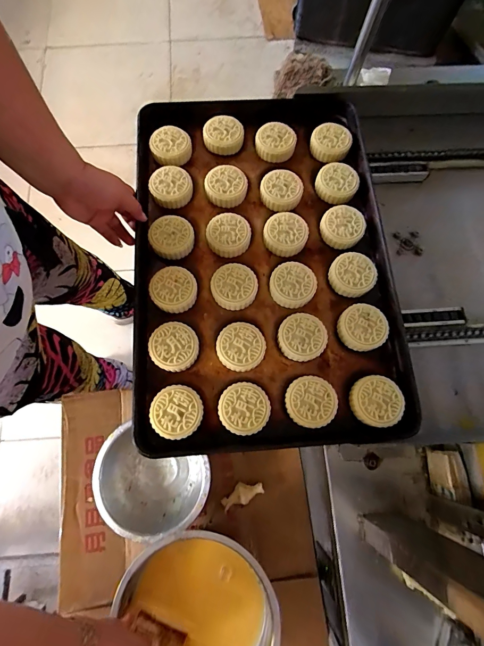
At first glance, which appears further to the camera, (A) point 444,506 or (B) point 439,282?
(B) point 439,282

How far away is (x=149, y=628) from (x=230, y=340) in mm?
406

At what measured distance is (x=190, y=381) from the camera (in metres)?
0.485

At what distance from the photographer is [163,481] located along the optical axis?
0.564 meters

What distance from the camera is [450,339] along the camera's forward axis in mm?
522

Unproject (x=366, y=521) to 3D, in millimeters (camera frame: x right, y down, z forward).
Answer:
(170, 272, 448)

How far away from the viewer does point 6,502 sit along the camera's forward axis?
3.393ft

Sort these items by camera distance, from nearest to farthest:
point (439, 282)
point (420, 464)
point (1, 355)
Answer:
point (1, 355), point (420, 464), point (439, 282)

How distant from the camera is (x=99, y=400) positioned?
601 millimetres

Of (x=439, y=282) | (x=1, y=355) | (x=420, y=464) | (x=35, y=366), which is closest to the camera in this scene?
(x=1, y=355)

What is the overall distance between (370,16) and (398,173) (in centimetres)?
25.2

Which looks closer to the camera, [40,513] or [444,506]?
[444,506]

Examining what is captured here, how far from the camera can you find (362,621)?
47.4 centimetres

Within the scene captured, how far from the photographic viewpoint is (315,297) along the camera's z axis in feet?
1.715

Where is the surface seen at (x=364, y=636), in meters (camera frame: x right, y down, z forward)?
(0.171, 0.440, 0.458)

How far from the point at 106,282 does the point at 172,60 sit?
1.362 metres

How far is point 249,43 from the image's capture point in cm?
151.2

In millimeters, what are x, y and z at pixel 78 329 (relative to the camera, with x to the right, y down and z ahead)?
(-567, 21, 1133)

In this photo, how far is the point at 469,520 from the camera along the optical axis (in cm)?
38.1

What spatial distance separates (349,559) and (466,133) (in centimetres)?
86.0

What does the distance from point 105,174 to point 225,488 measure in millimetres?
531

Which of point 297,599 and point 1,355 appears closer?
point 1,355

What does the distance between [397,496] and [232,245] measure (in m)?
0.449
